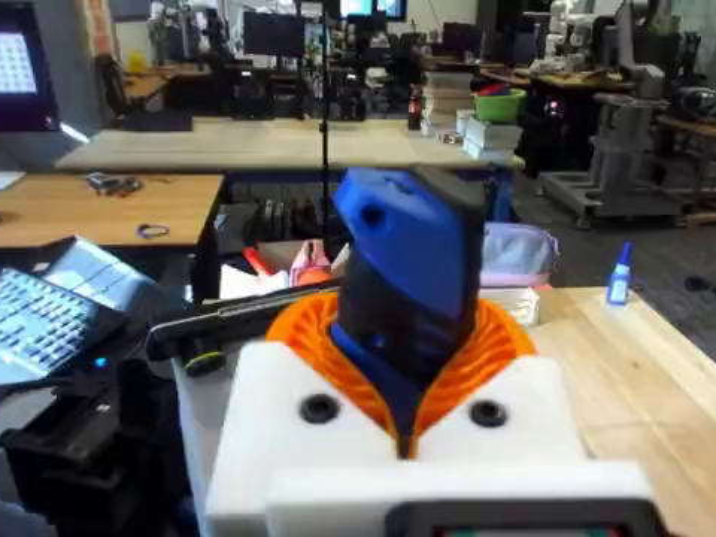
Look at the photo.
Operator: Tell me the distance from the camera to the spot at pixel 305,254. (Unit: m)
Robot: 1.16 m.
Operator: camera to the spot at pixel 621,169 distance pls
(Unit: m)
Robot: 3.48 m.
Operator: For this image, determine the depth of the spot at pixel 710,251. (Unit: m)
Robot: 3.24 m.
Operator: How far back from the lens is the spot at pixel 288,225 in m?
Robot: 2.81 m.
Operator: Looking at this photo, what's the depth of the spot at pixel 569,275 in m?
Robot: 2.88 m.
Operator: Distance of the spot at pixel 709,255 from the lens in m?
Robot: 3.16 m.
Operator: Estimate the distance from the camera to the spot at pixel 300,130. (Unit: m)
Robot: 2.83 m.
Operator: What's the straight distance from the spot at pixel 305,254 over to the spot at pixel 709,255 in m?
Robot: 3.00 m.
